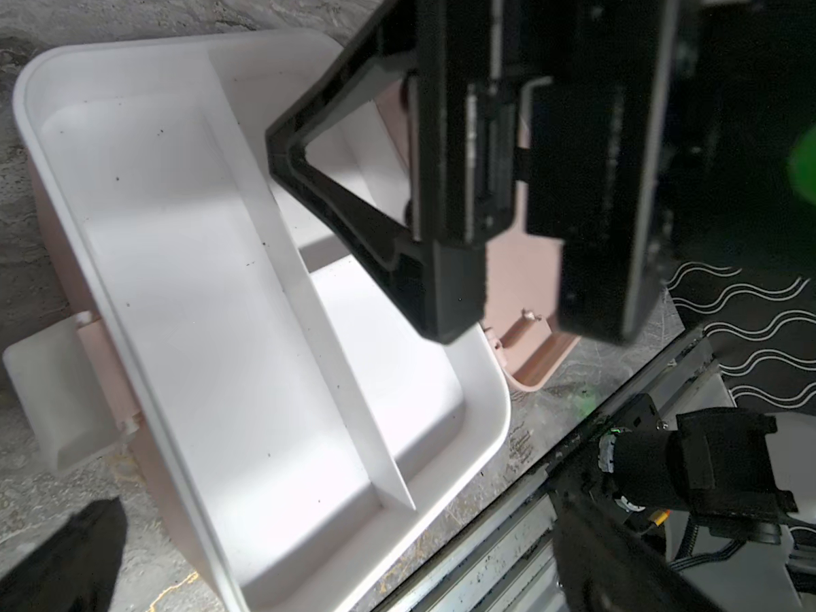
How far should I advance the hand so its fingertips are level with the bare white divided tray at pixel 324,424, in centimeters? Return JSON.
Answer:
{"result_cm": 9.7}
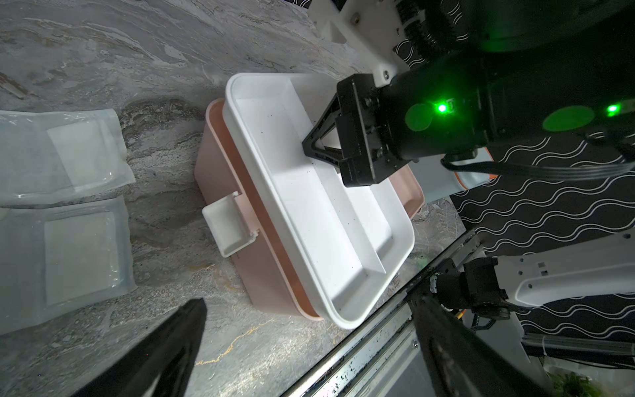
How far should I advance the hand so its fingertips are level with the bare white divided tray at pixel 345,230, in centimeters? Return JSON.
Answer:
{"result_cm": 12.8}
